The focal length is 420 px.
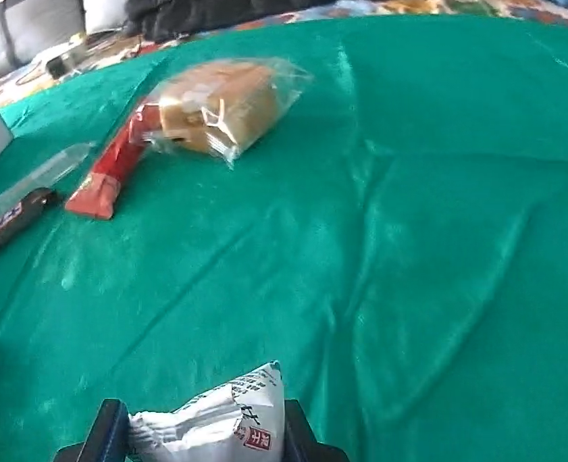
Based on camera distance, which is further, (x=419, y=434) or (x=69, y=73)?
(x=69, y=73)

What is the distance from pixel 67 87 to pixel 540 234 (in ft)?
2.113

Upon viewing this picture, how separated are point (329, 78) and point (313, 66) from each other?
0.037m

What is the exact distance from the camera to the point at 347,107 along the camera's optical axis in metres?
0.328

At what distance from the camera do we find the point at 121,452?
88 millimetres

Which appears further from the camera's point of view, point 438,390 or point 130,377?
point 130,377

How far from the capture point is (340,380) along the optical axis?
16.8 centimetres

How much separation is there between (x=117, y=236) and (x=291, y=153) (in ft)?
0.437

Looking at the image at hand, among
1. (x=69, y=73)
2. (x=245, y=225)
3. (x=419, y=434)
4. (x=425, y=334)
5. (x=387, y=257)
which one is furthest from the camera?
(x=69, y=73)

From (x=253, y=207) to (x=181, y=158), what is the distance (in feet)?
0.317

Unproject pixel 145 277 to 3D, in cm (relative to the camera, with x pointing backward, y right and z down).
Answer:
(-23.3, -8.0, 2.6)

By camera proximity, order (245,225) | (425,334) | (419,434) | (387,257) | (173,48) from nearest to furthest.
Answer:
(419,434) < (425,334) < (387,257) < (245,225) < (173,48)

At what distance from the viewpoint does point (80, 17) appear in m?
1.225

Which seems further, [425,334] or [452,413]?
[425,334]

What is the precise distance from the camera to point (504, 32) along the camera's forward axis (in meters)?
0.430

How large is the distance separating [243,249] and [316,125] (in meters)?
0.132

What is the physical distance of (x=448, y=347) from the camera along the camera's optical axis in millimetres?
170

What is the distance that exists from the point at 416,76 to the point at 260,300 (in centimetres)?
26.9

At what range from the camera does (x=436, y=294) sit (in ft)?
0.624

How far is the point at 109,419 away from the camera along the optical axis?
0.089 meters

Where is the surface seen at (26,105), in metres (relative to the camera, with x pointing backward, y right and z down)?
(-0.581, -0.410, -0.231)

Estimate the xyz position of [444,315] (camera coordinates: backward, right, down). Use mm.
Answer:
(-181, 75, 36)

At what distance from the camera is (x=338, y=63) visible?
398mm
